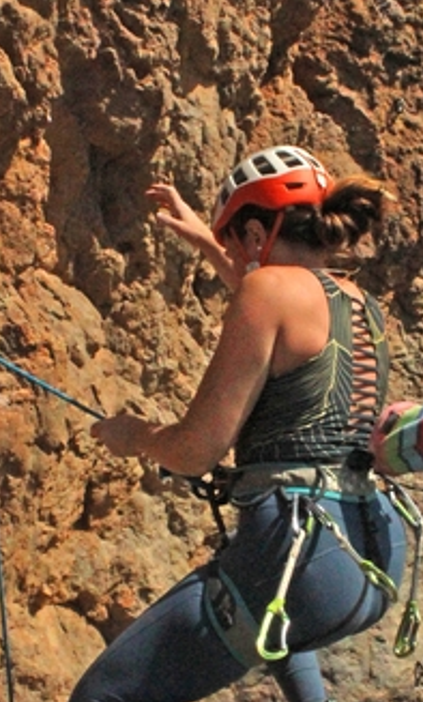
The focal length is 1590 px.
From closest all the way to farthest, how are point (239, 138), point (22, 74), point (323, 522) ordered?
point (323, 522) → point (22, 74) → point (239, 138)

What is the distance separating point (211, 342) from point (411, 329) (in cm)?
98

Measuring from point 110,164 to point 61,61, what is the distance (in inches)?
17.3

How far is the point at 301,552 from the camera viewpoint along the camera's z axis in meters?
3.56

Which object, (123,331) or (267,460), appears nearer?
(267,460)

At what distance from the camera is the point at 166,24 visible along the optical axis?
509cm

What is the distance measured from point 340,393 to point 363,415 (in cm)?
11

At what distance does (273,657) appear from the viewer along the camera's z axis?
11.3 ft

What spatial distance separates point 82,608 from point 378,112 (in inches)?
92.6

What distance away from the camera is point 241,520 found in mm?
3686

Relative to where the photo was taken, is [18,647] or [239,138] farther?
[239,138]

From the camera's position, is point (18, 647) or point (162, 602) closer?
point (162, 602)

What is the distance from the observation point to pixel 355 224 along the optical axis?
3.77m

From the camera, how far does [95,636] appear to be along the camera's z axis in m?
5.08

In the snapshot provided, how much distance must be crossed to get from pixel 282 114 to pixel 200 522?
1.58m

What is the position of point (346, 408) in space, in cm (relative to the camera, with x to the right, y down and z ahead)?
(32, 14, 371)

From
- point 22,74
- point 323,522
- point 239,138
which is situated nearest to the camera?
point 323,522

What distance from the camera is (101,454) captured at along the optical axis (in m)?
5.07

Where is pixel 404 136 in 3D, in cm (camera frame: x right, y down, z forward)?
(76, -84, 628)

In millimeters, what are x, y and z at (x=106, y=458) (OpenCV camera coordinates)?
(-338, 345, 5090)

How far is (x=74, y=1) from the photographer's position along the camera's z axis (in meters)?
4.74

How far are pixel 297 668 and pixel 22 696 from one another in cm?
112

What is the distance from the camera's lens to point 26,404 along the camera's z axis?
4.74m
